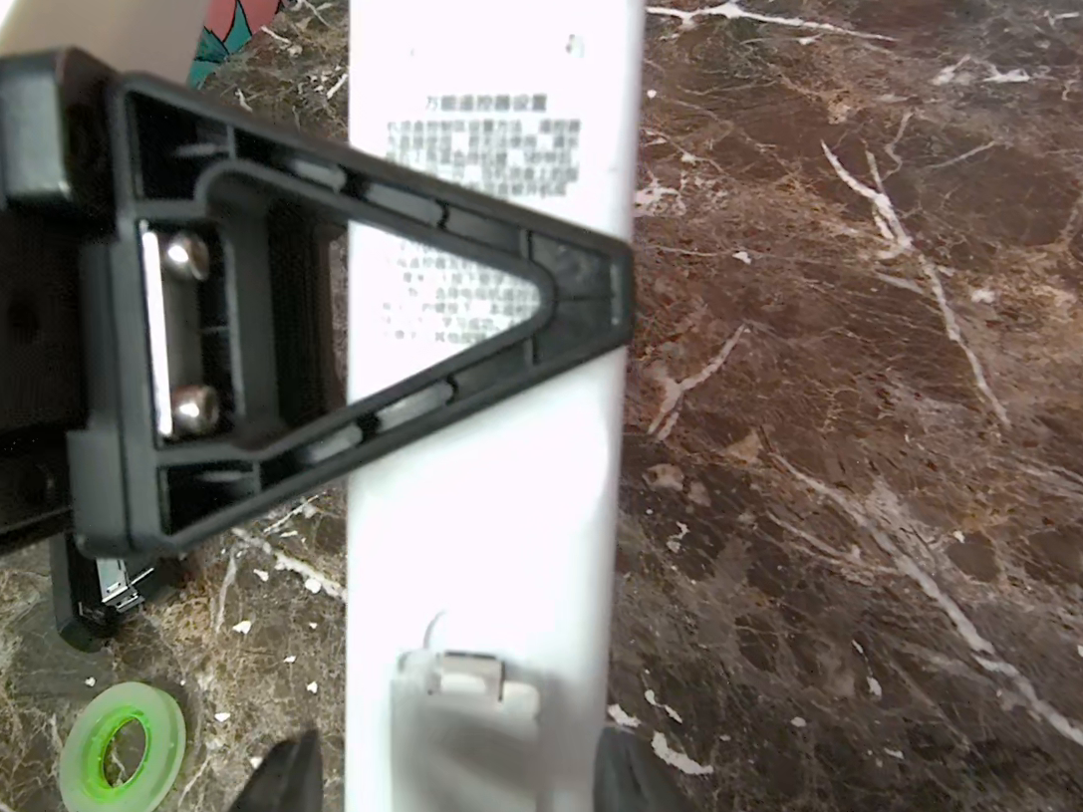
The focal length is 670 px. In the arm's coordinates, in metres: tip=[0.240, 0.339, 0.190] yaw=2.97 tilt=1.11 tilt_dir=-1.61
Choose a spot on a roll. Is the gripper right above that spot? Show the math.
Roll: at (122, 753)
Spot straight below the gripper: (478, 795)
Offset right in the image ~ -0.189 m
Offset up in the image ~ 0.038 m
Image right, in the arm's axes = (cos(yaw), sin(yaw)) = (cos(2.97), sin(2.97)) = (-0.985, 0.171)
Image up, in the arm's axes = (-sin(yaw), cos(yaw)) = (-0.171, -0.985)
Move = offset right * image right + offset up * image up = -0.189 * (-0.985, 0.171) + 0.038 * (-0.171, -0.985) = (0.180, -0.070) m
Target = tip + move = (0.240, 0.339) + (0.180, -0.070) = (0.420, 0.269) m
Length of the move = sqrt(0.180**2 + (-0.070)**2) = 0.193 m
Lined up (within 0.02 m)? 0.193 >= 0.02, so no
